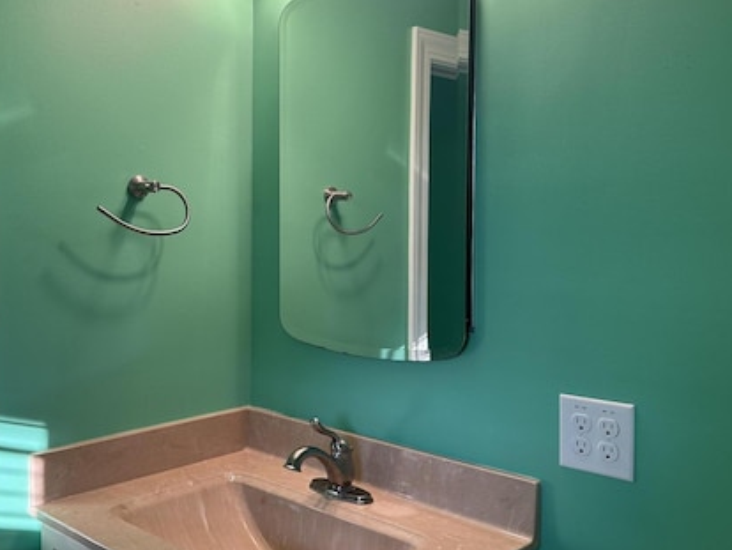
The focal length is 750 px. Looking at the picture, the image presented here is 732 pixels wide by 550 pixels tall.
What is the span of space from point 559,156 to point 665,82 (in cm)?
19

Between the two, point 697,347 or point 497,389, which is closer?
point 697,347

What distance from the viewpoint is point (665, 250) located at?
3.87 ft

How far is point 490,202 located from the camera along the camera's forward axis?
1374 millimetres

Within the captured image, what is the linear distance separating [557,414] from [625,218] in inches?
13.6

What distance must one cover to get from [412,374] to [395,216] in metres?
0.31

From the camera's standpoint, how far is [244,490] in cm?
159

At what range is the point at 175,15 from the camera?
5.32ft

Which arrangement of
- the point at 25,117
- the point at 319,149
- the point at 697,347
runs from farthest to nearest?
1. the point at 319,149
2. the point at 25,117
3. the point at 697,347

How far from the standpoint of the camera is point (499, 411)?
1385mm

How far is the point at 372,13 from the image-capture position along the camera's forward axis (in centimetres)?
152

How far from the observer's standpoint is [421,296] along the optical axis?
1465mm

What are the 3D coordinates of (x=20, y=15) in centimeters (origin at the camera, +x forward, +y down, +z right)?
(136, -49, -65)

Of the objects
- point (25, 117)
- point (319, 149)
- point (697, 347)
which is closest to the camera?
point (697, 347)

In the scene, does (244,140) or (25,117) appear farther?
(244,140)

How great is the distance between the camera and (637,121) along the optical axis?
1.20m

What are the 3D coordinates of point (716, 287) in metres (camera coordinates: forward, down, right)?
(1.13, 0.02, 0.50)

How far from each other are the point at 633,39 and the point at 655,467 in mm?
655

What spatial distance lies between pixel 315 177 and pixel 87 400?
0.67 meters

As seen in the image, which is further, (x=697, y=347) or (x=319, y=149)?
(x=319, y=149)

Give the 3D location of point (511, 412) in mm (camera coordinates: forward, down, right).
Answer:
(1369, 242, 254)

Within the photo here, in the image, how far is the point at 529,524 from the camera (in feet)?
4.37

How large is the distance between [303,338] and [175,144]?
20.5 inches
